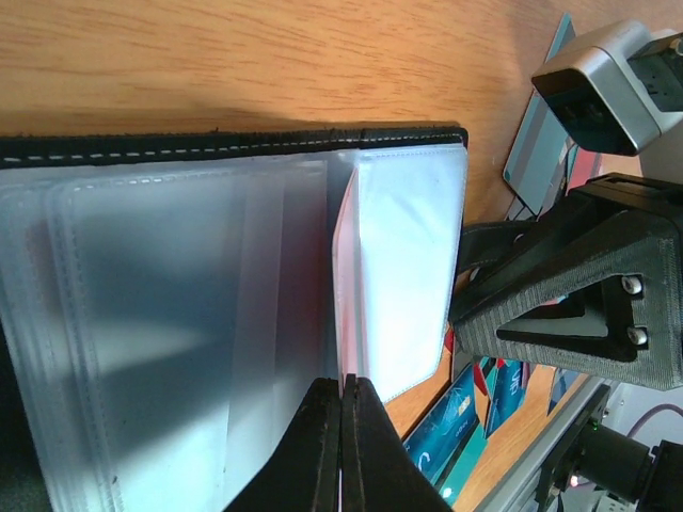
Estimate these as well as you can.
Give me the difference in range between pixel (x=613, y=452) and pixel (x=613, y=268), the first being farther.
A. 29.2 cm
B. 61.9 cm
A
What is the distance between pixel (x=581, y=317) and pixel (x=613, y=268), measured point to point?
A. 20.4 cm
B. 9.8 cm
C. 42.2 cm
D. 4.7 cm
D
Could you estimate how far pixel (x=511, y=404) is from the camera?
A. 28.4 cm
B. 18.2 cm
A
